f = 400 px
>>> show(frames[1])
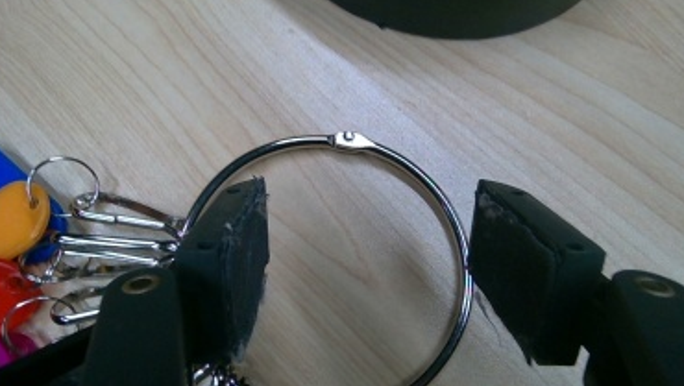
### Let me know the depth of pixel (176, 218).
4.8 inches

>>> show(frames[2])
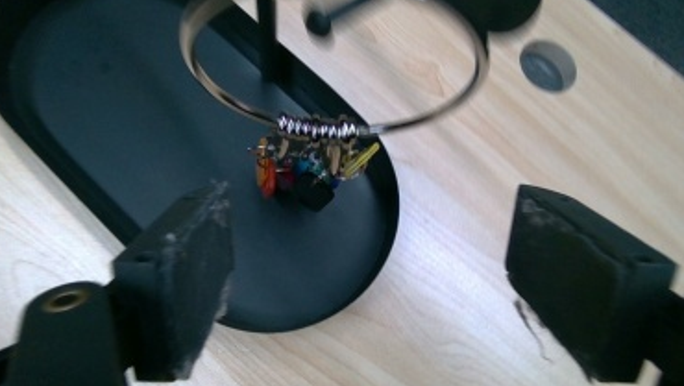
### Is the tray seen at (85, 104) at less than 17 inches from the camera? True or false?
true

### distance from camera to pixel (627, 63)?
13.9 inches

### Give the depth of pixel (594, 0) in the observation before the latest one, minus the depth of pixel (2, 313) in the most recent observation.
-2.8 inches

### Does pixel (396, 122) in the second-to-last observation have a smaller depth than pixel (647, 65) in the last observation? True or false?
true

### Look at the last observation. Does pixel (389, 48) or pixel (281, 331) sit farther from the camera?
pixel (389, 48)

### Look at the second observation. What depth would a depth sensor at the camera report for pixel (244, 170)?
10.7 inches

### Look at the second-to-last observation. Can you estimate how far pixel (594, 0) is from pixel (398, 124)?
3.7 inches

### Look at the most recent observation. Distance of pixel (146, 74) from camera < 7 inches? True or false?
false

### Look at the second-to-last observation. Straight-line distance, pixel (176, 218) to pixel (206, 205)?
0.4 inches

